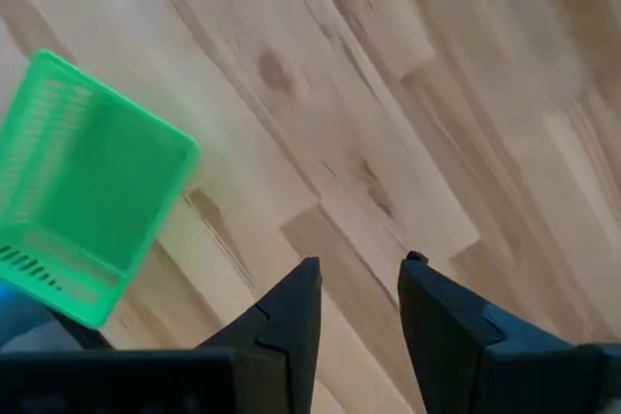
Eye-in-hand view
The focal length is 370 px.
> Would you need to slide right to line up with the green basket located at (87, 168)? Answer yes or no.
no
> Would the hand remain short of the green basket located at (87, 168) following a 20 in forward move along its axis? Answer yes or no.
no
